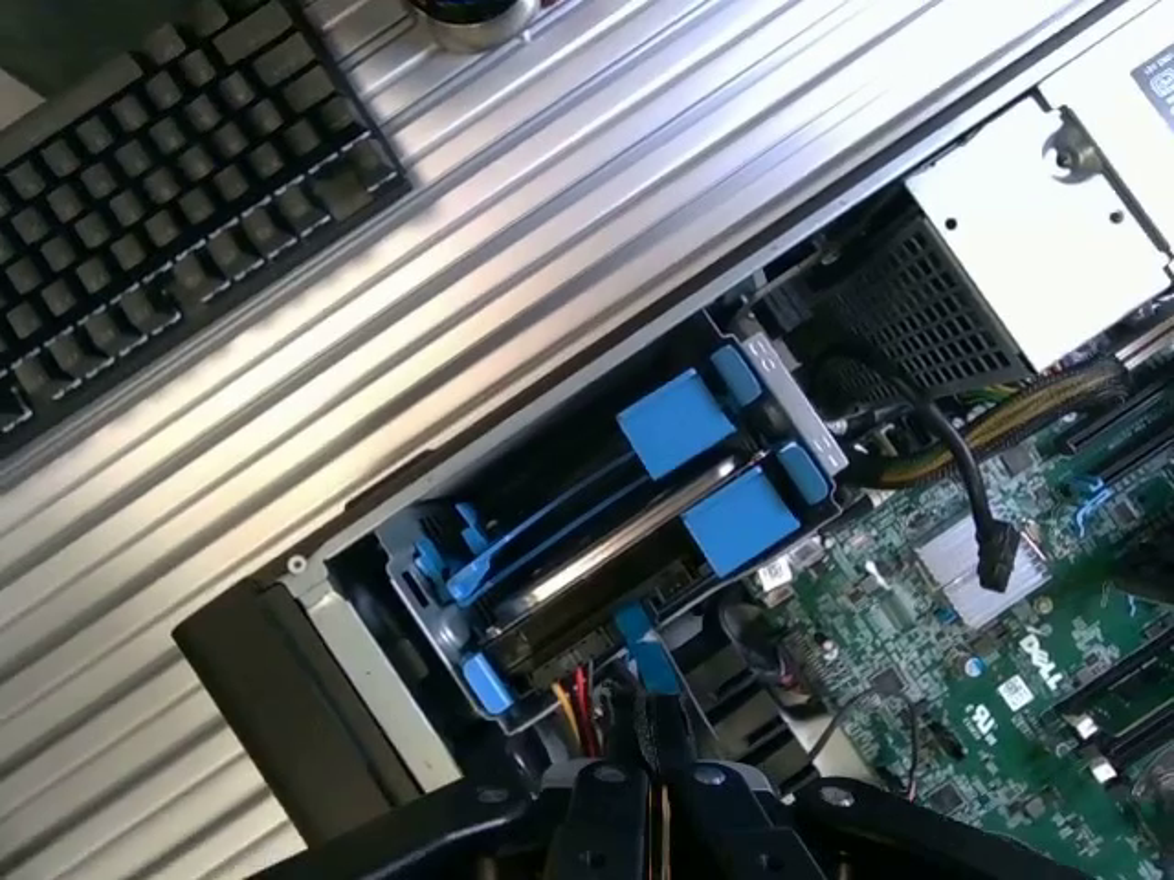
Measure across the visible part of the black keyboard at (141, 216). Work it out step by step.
Physical size: about 12.3 cm
Endpoints: (62, 97), (211, 322)
Size in the image = sqrt((211 - 62)^2 + (322 - 97)^2) = 270 px
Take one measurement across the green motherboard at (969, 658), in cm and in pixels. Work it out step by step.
Physical size: about 15.3 cm
Endpoints: (797, 658), (1127, 658)
Size in the image = 1127 - 797 = 330 px
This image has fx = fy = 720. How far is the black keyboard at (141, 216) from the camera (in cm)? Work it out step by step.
Depth = focal length * physical size / size in the image = 720 * 12.3 / 270 = 32.8 cm
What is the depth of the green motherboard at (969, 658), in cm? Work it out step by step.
Depth = focal length * physical size / size in the image = 720 * 15.3 / 330 = 33.4 cm
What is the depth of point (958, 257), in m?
0.19
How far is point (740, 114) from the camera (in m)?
0.37
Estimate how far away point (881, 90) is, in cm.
36.4
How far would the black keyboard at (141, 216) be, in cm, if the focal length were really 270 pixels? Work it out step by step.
Depth = focal length * physical size / size in the image = 270 * 12.3 / 270 = 12.3 cm
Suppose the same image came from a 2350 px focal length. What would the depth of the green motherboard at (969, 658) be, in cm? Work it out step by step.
Depth = focal length * physical size / size in the image = 2350 * 15.3 / 330 = 109.0 cm
